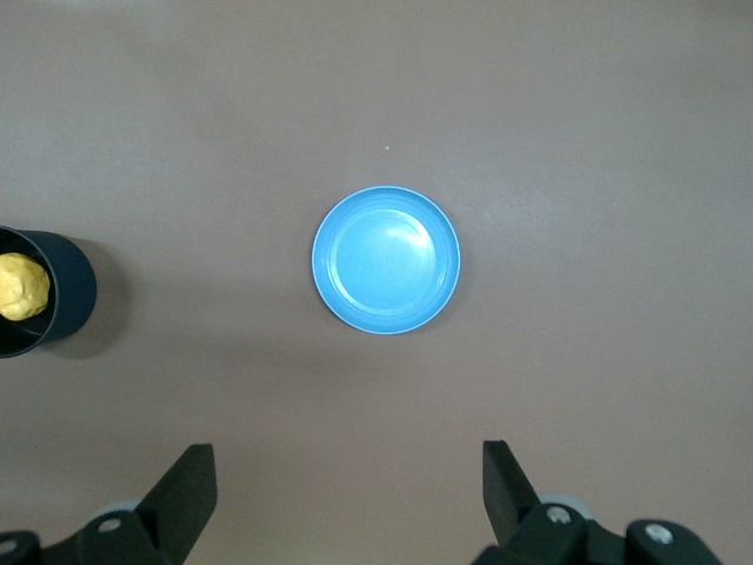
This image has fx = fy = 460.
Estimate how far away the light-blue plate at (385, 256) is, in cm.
62.0
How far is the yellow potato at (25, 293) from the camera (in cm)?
62.8
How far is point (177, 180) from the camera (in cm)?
63.7
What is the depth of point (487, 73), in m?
0.605
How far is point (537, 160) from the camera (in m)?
0.612
